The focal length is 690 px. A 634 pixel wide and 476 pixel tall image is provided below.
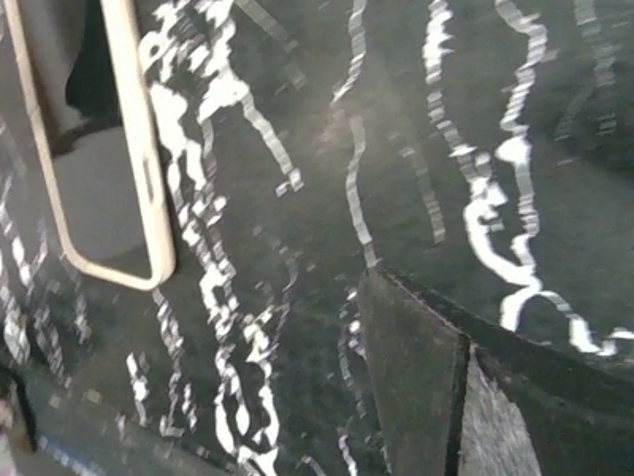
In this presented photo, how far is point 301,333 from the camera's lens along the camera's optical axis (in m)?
0.28

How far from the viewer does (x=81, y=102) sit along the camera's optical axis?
0.30 m

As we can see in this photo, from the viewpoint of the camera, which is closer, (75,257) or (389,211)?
(389,211)

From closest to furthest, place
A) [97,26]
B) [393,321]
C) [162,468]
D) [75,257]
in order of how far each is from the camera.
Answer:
[393,321] < [97,26] < [75,257] < [162,468]

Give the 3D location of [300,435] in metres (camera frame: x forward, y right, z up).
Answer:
(0.309, -0.009, -0.086)

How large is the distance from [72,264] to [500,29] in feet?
0.88

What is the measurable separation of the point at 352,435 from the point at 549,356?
0.652 feet

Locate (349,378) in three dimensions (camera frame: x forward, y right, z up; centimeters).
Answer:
(27.7, 1.1, -5.4)

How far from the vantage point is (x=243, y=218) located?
0.908 feet

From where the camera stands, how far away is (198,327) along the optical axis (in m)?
0.32

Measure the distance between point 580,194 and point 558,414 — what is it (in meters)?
0.14

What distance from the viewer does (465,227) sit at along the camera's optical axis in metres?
0.22

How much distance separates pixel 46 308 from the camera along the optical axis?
1.339ft

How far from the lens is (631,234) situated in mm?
196

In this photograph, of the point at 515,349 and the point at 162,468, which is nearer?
the point at 515,349

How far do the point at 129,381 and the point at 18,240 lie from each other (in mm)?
112

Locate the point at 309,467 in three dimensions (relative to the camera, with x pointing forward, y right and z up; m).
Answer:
(0.313, -0.005, -0.101)

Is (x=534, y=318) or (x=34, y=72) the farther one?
(x=34, y=72)

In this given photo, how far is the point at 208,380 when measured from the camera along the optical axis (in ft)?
1.10

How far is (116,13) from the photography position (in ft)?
0.86

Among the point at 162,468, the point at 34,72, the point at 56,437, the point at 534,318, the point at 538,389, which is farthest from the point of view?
the point at 56,437

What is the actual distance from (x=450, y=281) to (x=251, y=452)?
0.15 m

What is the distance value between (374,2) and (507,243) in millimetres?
82
